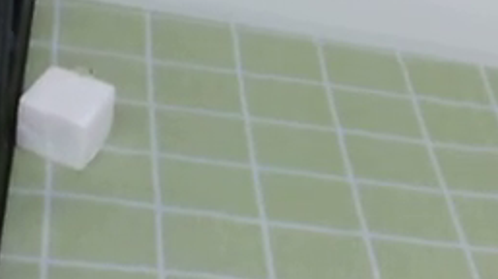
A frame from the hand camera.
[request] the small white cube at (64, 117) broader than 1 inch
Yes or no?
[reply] Yes.
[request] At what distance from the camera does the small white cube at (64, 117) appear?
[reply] I'd estimate 22.0 inches.
